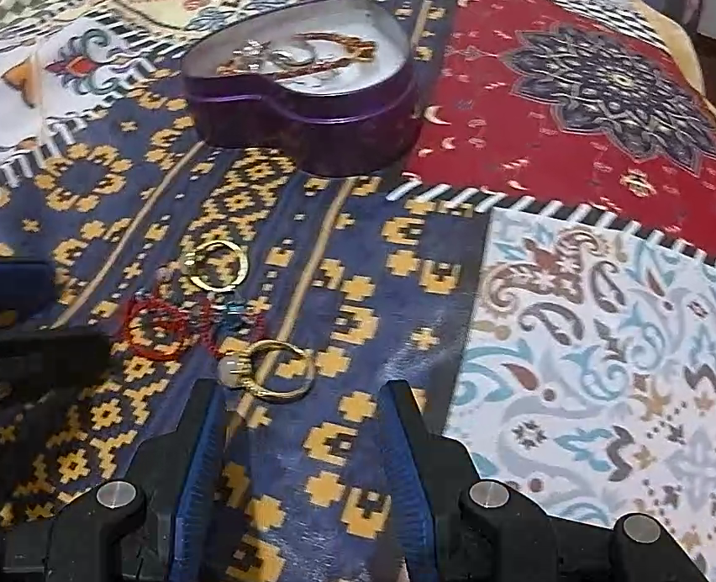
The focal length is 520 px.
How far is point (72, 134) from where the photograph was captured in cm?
20.5

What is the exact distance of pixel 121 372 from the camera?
0.458 feet

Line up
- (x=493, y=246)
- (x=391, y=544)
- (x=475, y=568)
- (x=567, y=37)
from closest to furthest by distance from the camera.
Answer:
(x=475, y=568) < (x=391, y=544) < (x=493, y=246) < (x=567, y=37)

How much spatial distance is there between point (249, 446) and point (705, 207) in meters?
0.19

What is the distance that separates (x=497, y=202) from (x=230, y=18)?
0.659 ft

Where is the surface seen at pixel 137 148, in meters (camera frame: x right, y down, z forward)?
(-0.097, -0.063, 0.209)

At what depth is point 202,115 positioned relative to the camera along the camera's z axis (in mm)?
196

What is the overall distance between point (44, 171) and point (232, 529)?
0.554ft

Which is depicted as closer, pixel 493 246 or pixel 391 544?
pixel 391 544

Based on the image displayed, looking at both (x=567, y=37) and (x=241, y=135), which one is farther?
(x=567, y=37)

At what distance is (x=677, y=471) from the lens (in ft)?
0.37

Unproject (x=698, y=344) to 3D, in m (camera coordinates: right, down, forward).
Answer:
(0.103, 0.017, 0.131)

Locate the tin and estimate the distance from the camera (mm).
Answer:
(303,92), 165 mm

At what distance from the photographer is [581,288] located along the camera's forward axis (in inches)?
5.72

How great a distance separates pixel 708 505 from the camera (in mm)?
107

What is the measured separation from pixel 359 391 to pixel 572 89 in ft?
0.56

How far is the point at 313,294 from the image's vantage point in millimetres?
157

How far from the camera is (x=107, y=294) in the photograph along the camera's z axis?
0.16 m
